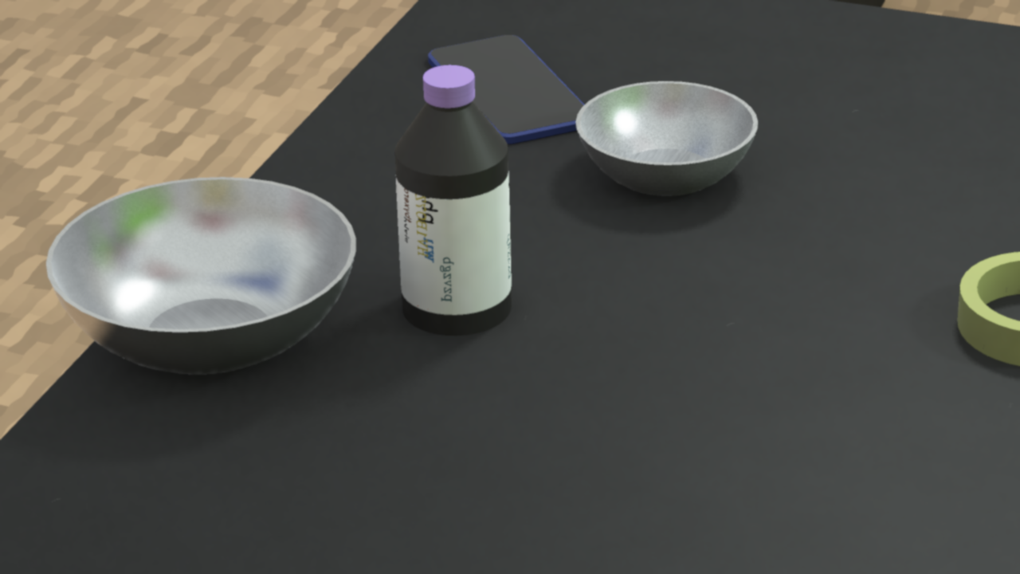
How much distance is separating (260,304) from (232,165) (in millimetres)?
1509

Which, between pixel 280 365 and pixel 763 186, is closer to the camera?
pixel 280 365

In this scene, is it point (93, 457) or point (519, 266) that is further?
point (519, 266)

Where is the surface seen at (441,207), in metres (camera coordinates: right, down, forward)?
(-0.040, -0.047, 1.607)

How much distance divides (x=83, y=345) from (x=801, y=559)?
59.48 inches

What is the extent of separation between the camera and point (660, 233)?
69.04 inches

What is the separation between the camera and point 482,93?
75.28 inches

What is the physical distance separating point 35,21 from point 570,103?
1761 millimetres

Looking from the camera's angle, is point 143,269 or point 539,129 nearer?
point 143,269

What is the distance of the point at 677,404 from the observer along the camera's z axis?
158.2 cm

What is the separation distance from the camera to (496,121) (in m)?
1.875

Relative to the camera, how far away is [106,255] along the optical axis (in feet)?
5.507

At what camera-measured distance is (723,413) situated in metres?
1.573

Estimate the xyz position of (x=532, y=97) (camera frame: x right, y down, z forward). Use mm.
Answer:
(16, -132, 1905)

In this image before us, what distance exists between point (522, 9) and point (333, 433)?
577mm

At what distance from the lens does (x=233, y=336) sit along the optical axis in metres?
1.556

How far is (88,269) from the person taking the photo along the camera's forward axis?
1.664 meters
